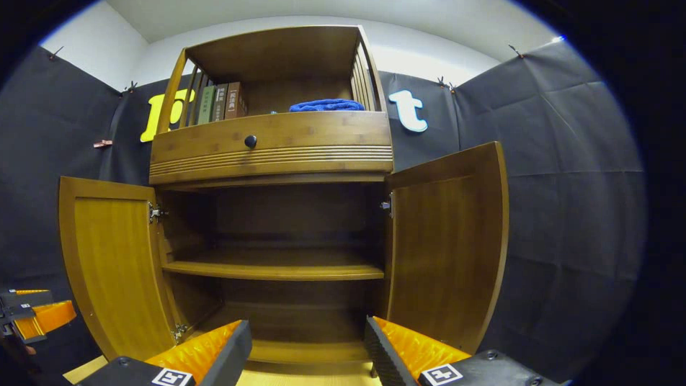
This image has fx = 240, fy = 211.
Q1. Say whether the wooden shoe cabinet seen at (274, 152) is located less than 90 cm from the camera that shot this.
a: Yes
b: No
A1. a

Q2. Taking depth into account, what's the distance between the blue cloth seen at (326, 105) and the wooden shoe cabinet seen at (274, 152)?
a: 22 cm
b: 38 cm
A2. a

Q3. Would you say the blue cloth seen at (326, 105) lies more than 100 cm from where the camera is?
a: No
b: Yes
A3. a

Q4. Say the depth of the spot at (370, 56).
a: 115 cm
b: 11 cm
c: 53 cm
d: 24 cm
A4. c

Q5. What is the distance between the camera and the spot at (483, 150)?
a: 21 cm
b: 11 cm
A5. a

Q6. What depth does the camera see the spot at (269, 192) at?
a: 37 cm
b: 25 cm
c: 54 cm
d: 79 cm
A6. d

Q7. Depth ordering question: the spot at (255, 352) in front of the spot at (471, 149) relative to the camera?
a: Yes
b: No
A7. b

